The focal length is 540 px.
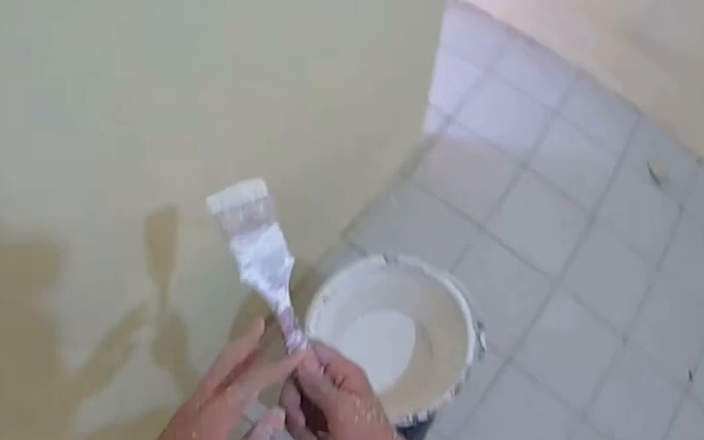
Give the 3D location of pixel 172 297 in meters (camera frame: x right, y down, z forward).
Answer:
(-0.339, 0.145, 0.963)

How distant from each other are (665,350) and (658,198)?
1.869 ft

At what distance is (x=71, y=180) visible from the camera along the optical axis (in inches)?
23.93

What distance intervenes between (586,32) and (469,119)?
0.65 m

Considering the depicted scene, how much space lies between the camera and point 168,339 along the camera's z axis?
3.374 ft

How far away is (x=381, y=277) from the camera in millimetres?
965

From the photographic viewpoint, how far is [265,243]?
478 mm

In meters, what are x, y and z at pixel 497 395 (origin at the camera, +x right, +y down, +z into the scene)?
(0.451, 0.510, 1.503)

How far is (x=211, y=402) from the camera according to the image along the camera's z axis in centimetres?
36.5

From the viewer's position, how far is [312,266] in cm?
158.5

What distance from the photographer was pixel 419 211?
1.75 metres

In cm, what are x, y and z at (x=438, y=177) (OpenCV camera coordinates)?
(29.5, -14.6, 180.5)

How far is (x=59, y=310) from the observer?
2.127 feet

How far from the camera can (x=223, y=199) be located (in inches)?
19.10
